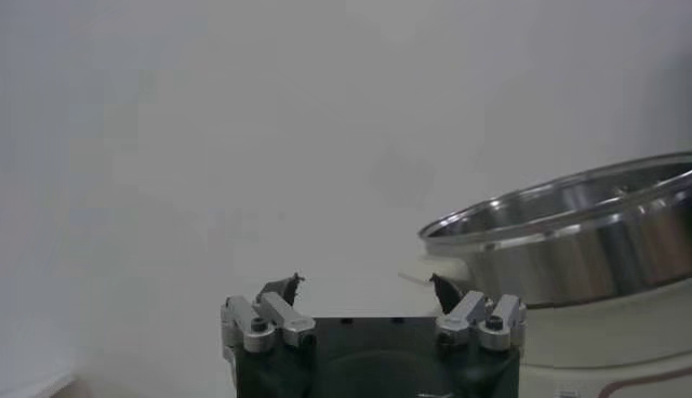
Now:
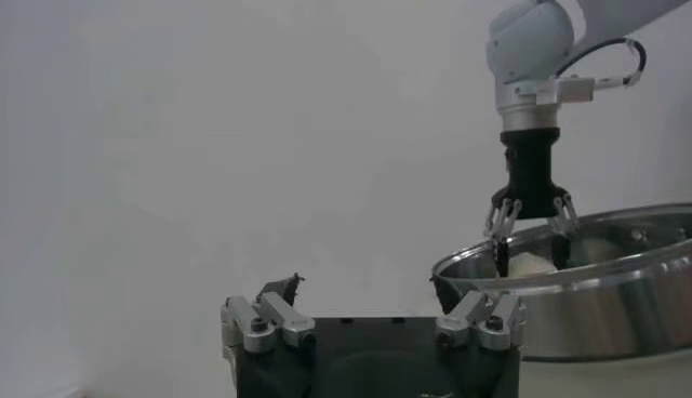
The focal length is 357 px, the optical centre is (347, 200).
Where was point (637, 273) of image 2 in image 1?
[615, 216]
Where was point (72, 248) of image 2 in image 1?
[56, 232]
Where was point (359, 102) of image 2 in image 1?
[342, 73]
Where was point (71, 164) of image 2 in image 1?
[49, 147]
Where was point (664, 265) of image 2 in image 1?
[641, 207]
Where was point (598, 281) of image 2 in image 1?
[578, 227]
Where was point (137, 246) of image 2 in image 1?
[123, 227]
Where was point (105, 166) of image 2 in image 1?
[84, 147]
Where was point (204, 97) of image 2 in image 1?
[183, 73]
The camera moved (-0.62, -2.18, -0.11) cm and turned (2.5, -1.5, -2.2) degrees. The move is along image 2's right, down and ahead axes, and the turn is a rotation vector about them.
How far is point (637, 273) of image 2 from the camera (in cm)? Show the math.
Match in image 1: (615, 216)
Lens distortion: small
Corrected for the turn = (615, 216) rotated by (-2.5, 1.5, 2.2) degrees = (630, 243)
Shift in y = 243 − 273 = -30 px
Pixels from centre = 243 − 200 = 43 px
Depth = (focal length × move down − pixels from centre × move ahead) ÷ shift = (357 × (-2.18) − 43 × (-0.11)) ÷ (-30) = (-778.26 − (-4.73)) ÷ (-30) = -773.53 ÷ (-30) = 25.8 cm
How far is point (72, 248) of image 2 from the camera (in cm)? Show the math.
Match in image 1: (56, 232)
Lens distortion: small
Corrected for the turn = (56, 232) rotated by (-2.5, 1.5, 2.2) degrees = (69, 236)
Shift in y = 236 − 248 = -12 px
Pixels from centre = 236 − 200 = 36 px
Depth = (focal length × move down − pixels from centre × move ahead) ÷ shift = (357 × (-2.18) − 36 × (-0.11)) ÷ (-12) = (-778.26 − (-3.96)) ÷ (-12) = -774.3 ÷ (-12) = 64.5 cm
